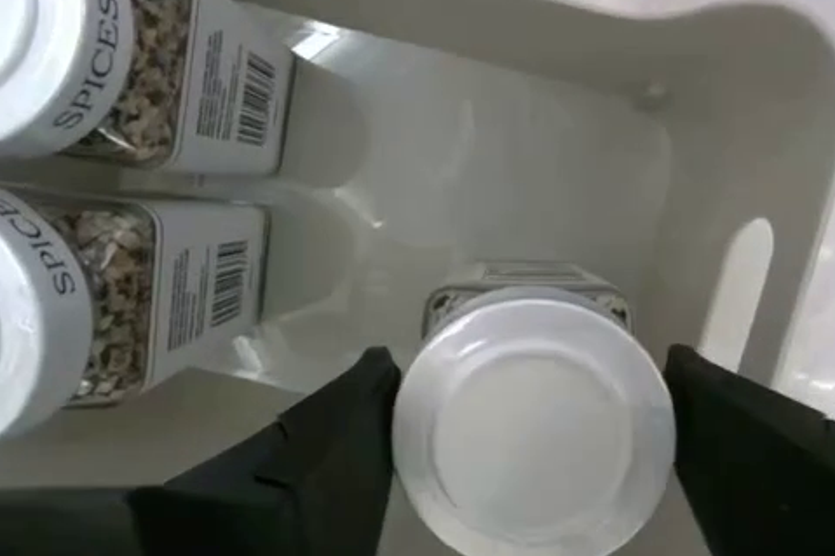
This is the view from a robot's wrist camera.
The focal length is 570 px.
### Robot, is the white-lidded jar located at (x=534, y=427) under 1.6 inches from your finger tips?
Yes

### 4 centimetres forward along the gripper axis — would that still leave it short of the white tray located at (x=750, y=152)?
Yes

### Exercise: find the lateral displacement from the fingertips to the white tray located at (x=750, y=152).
Right by 6.0 centimetres

